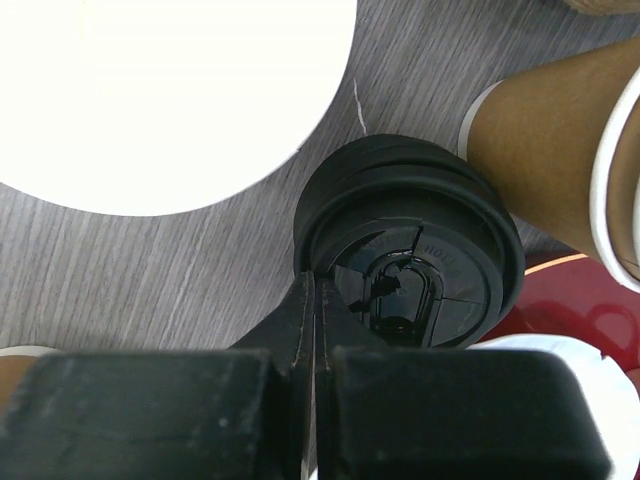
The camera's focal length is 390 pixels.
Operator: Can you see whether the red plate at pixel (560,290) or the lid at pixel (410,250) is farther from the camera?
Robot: the red plate
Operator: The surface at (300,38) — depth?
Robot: 8.1 cm
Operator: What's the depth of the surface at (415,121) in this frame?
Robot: 18.3 cm
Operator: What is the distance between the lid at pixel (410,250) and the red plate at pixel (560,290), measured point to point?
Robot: 14.9 cm
